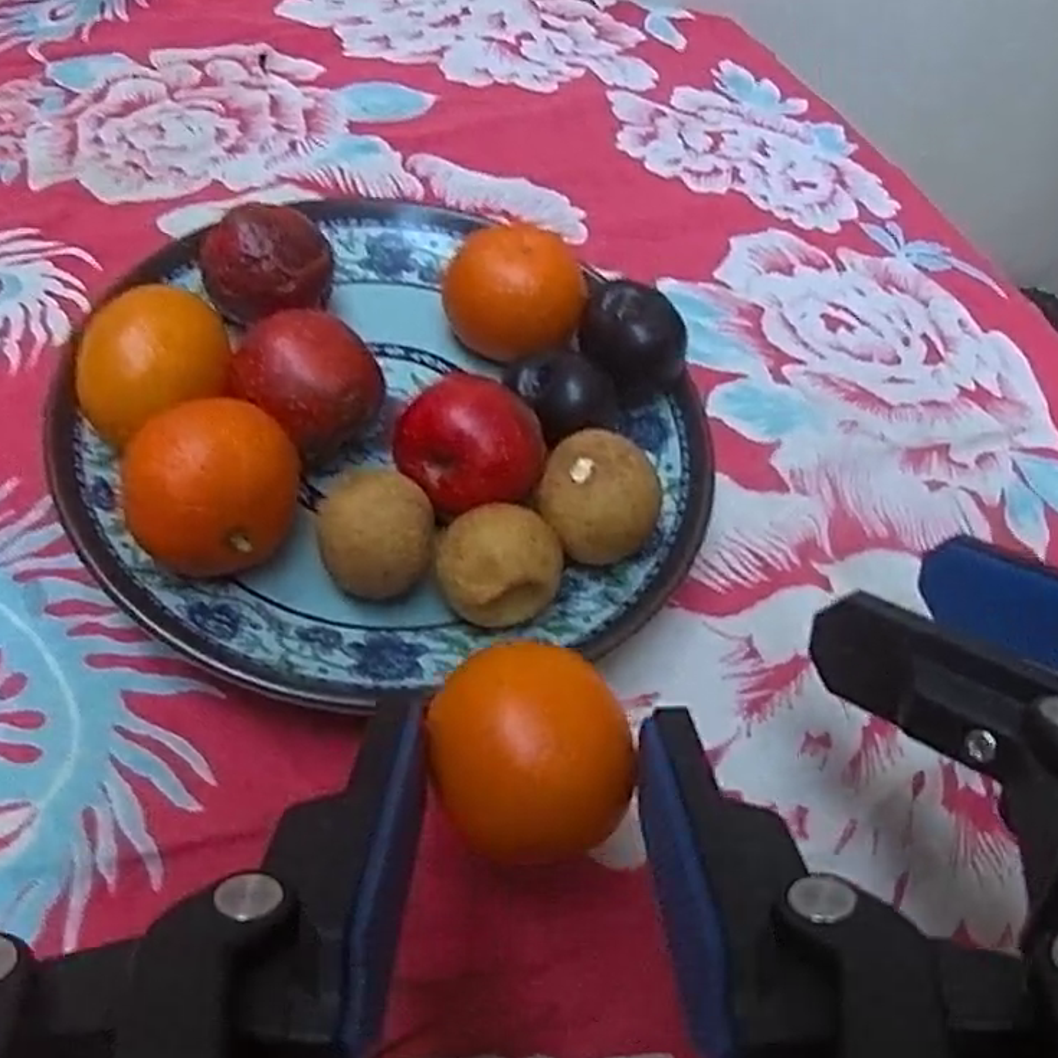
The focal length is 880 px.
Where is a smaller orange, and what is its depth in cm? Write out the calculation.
Position in the image: (516, 282)
Edge pixels: (447, 312), (579, 267)
Apparent size = sqrt((579 - 447)^2 + (312 - 267)^2) = 139 px
Actual size: about 3.3 cm
Distance = focal length * actual size / apparent size = 880 * 3.3 / 139 = 20.9 cm
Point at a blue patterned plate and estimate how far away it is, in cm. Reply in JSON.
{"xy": [275, 626], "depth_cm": 16.0}
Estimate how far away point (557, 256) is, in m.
0.20
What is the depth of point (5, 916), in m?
0.12
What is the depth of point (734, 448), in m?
0.22
